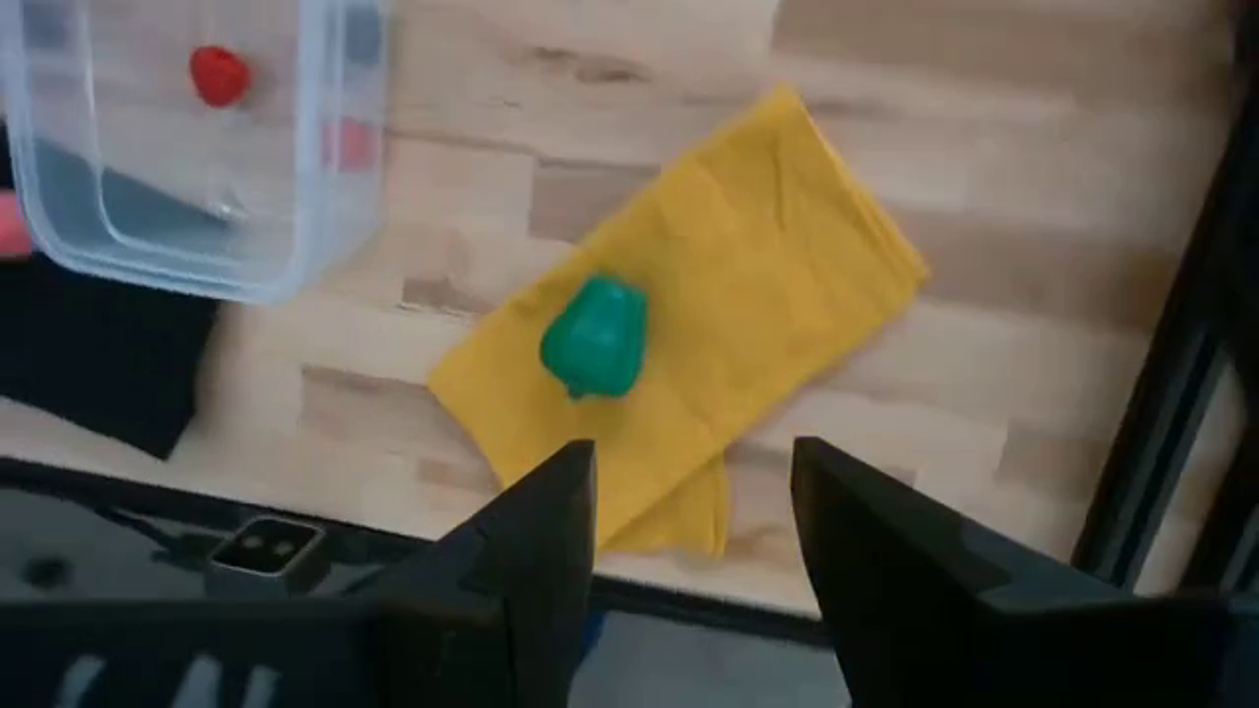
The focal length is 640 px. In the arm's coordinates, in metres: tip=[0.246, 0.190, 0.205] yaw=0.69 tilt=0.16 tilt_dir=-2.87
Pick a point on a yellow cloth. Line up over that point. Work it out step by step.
Yellow cloth: pixel (789, 276)
Where the gripper would land: (728, 274)
Error right in the picture ≈ 0.028 m
Error up in the picture ≈ -0.001 m
Picture right, in the arm's axes = (cos(yaw), sin(yaw)) = (cos(0.69), sin(0.69)) = (0.771, 0.637)
Picture up, in the arm's axes = (-sin(yaw), cos(yaw)) = (-0.637, 0.771)
Move = error right · picture right + error up · picture up = 0.028 · (0.771, 0.637) + (-0.001) · (-0.637, 0.771) = (0.022, 0.017) m
Goal = tip + move = (0.246, 0.190) + (0.022, 0.017) = (0.268, 0.207) m
Distance to move = √(0.022² + 0.017²) = 0.028 m
Already lined up (within 0.02 m)? 0.028 ≥ 0.02, so no
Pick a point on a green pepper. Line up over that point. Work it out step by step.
Green pepper: pixel (593, 337)
Where the gripper would land: (728, 274)
Error right in the picture ≈ -0.058 m
Error up in the picture ≈ -0.023 m
Picture right, in the arm's axes = (cos(yaw), sin(yaw)) = (cos(0.69), sin(0.69)) = (0.771, 0.637)
Picture up, in the arm's axes = (-sin(yaw), cos(yaw)) = (-0.637, 0.771)
Move = error right · picture right + error up · picture up = -0.058 · (0.771, 0.637) + (-0.023) · (-0.637, 0.771) = (-0.030, -0.055) m
Goal = tip + move = (0.246, 0.190) + (-0.030, -0.055) = (0.216, 0.135) m
Distance to move = √((-0.030)² + (-0.055)²) = 0.063 m
Already lined up (within 0.02 m)? 0.063 ≥ 0.02, so no
